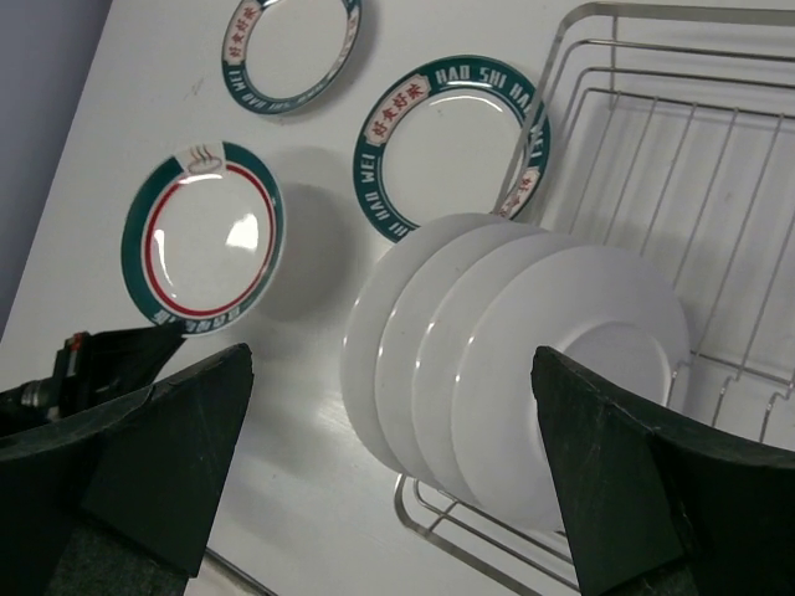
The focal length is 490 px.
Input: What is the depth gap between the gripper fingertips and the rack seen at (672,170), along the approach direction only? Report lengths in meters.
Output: 0.259m.
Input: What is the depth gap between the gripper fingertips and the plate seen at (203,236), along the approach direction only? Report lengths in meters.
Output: 0.288m.
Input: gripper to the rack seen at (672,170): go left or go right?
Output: Right.
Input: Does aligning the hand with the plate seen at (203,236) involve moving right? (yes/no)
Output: No.
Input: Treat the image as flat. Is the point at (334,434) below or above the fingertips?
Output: Below.
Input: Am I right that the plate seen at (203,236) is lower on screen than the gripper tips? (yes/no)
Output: No.
